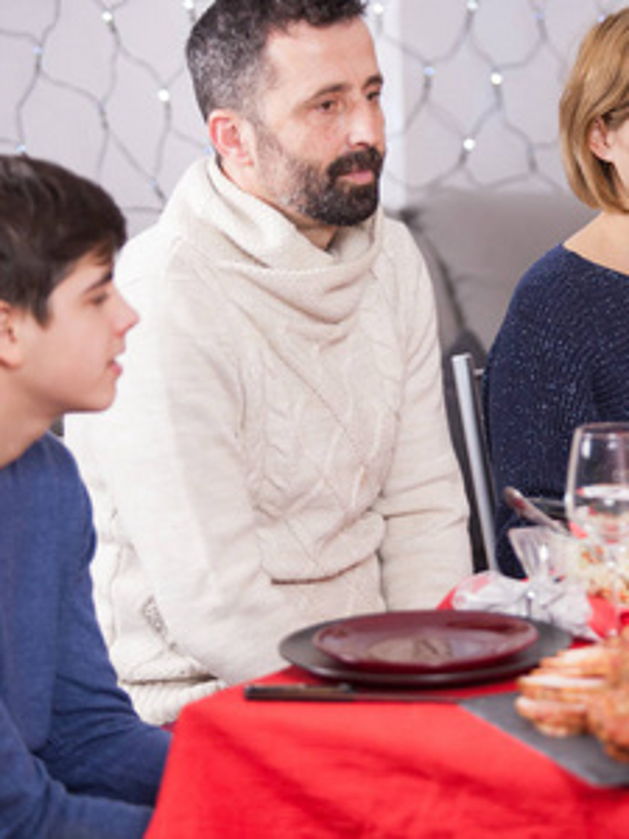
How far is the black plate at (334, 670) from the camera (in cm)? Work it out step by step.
Edge pixels: (279, 646), (568, 646)
Physical span parallel to the image plane ≈ 28.2 cm
Span in the image = 568 - 279 = 289 px
Focal length ≈ 2460 px
Depth = focal length * physical span / span in the image = 2460 * 28.2 / 289 = 240.0 cm
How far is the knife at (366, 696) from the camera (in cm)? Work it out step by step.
Edge pixels: (242, 693), (462, 696)
Physical span parallel to the image plane ≈ 21.0 cm
Span in the image = sqrt((462 - 242)^2 + (696 - 693)^2) = 220 px
Depth = focal length * physical span / span in the image = 2460 * 21.0 / 220 = 234.8 cm
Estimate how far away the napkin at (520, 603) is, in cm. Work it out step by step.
Edge pixels: (445, 599), (597, 637)
Physical span parallel to the image plane ≈ 16.7 cm
Span in the image = sqrt((597 - 445)^2 + (637 - 599)^2) = 157 px
Depth = focal length * physical span / span in the image = 2460 * 16.7 / 157 = 261.7 cm
